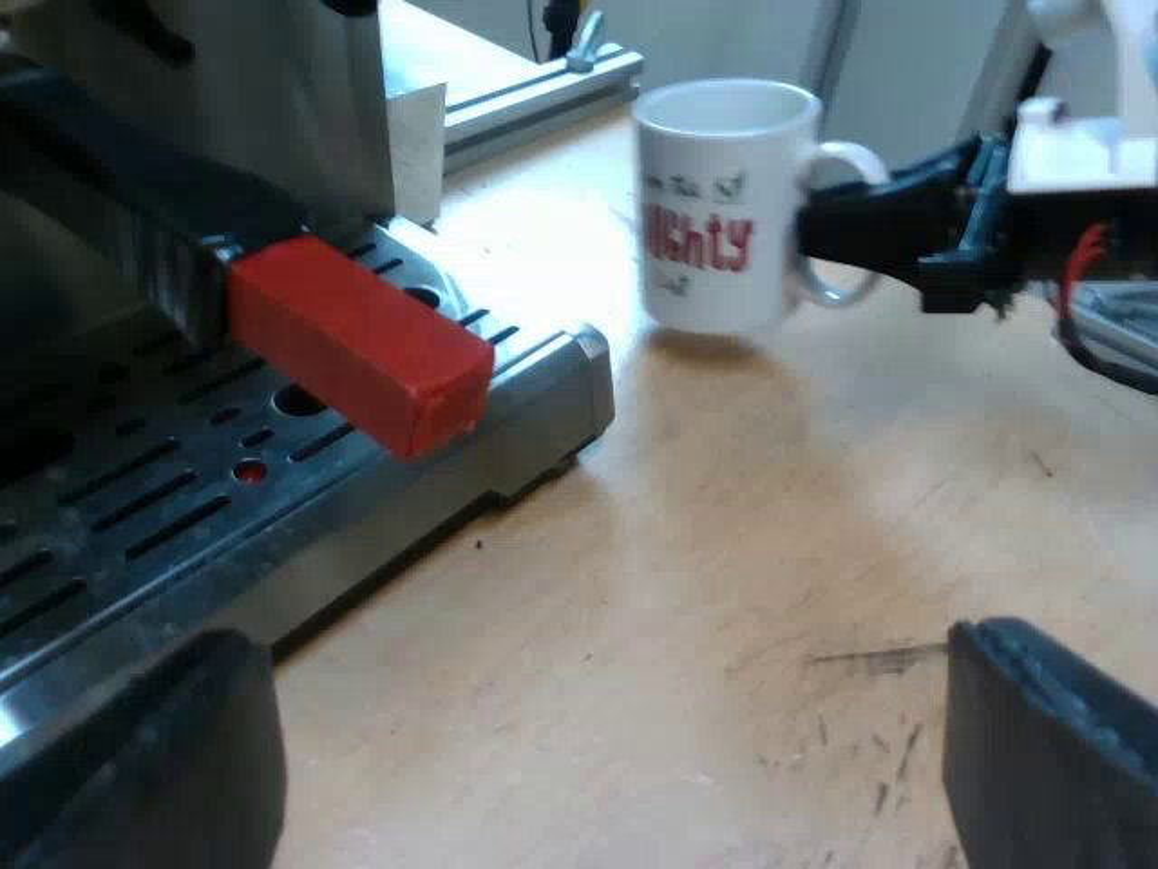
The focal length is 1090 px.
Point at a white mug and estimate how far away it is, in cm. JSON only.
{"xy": [730, 152], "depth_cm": 44.2}
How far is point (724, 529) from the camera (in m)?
0.447
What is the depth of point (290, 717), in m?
0.349
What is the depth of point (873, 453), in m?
0.502
